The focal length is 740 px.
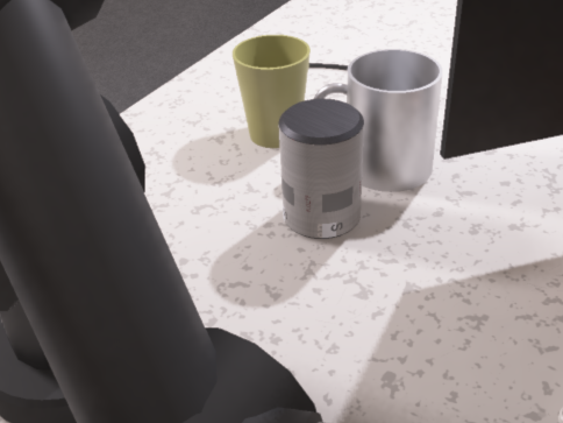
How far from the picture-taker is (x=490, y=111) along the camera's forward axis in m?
0.604

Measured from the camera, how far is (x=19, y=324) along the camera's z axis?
50.2 centimetres

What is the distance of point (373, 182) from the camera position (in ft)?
2.426

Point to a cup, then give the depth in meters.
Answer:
(270, 83), 0.753 meters

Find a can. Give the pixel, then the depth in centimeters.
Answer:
(321,167), 63.4 centimeters

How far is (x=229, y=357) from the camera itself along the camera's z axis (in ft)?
1.335

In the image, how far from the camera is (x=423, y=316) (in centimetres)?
60.5

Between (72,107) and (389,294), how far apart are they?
343 millimetres

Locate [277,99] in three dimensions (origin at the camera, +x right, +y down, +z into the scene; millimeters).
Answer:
(-4, -115, 768)

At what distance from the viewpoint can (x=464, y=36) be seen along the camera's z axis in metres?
0.556

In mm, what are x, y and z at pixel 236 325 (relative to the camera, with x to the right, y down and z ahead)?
(-37, 93, 605)

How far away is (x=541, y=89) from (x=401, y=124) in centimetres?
13.3

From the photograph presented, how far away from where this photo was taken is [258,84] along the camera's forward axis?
75.7 centimetres

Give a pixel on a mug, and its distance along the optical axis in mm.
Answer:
(394, 114), 688 mm

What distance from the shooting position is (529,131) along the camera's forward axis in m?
0.629

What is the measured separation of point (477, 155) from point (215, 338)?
1.508 feet
